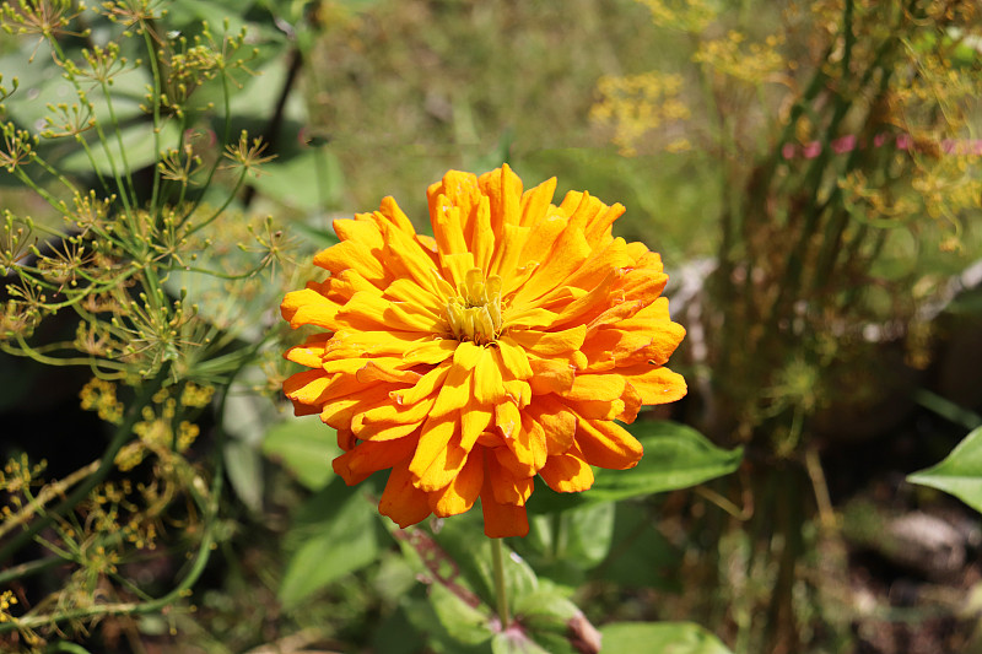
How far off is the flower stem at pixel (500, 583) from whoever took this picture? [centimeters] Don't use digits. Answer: Twenty-nine centimetres.
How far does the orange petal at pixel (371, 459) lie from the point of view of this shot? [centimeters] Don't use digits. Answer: Twenty-four centimetres.
